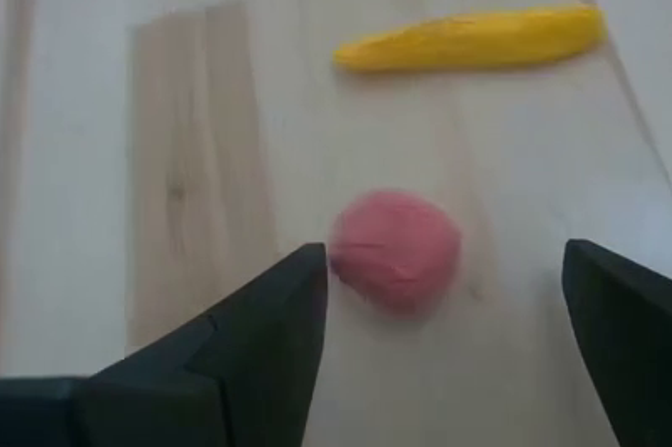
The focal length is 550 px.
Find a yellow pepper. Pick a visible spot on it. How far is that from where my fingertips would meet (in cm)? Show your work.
Where the fingertips would meet: at (448, 261), depth: about 10.9 cm
Yellow pepper: at (530, 37), depth: about 13.5 cm
Ahead = object depth - fingertip depth = 13.5 - 10.9 = 2.6 cm
Right of the fingertips: about 2.3 cm
Down from the fingertips: about -5.1 cm
Total distance = sqrt(ahead^2 + right^2 + down^2) = sqrt(2.6^2 + 2.3^2 + (-5.1)^2) = 6.2 cm
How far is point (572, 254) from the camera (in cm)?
10.3
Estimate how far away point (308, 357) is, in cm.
9.0
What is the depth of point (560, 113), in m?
0.14
